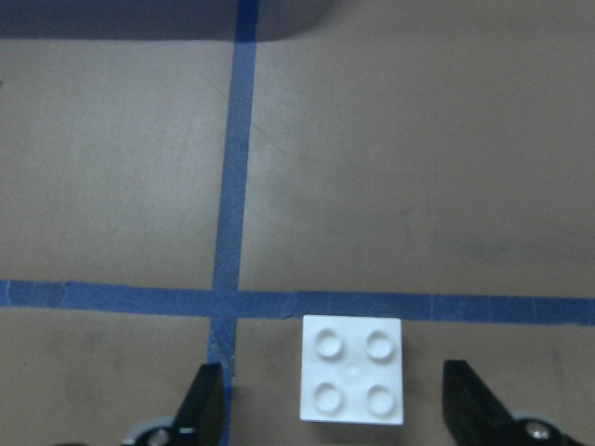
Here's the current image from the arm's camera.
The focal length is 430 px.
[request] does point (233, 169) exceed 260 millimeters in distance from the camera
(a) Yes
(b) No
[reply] b
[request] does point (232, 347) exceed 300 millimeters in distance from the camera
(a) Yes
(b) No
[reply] b
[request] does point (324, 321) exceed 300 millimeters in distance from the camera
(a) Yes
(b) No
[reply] b
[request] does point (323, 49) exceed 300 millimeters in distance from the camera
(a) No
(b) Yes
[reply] a
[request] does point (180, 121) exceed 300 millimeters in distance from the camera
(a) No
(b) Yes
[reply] a
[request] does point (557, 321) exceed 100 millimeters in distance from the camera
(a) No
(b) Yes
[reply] b
